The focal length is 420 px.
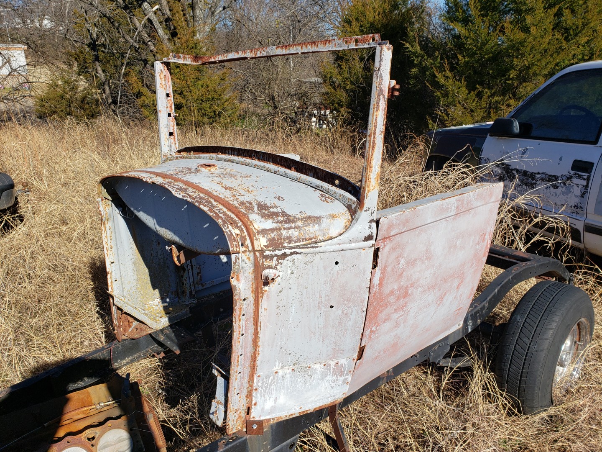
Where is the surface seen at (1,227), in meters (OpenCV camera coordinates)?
(-2.95, 0.01, 4.17)

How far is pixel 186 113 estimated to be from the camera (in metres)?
9.80

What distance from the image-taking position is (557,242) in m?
3.69

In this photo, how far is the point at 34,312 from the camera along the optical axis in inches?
134

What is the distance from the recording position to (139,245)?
2.37 meters

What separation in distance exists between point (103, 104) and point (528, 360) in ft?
37.8

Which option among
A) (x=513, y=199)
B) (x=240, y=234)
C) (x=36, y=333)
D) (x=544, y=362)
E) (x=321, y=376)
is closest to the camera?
(x=240, y=234)

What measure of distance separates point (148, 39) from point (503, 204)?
34.5 ft

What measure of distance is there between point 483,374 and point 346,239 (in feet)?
5.34

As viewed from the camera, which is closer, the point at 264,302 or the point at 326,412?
the point at 264,302

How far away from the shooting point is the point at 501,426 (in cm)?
230

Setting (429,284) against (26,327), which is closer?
(429,284)

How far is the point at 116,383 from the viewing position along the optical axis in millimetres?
2168

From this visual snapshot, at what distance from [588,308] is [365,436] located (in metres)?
1.54

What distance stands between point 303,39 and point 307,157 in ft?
22.5

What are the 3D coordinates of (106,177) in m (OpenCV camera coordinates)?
(-0.90, -0.23, 1.97)

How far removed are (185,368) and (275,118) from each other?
26.0 ft

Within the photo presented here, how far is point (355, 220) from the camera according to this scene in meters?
1.49

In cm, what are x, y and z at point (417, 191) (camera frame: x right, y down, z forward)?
(89, -26, 323)

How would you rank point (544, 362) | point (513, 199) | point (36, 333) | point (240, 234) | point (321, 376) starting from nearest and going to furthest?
point (240, 234) < point (321, 376) < point (544, 362) < point (36, 333) < point (513, 199)

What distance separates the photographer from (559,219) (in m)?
3.42

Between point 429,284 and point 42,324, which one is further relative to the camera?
point 42,324

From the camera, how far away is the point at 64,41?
35.8ft
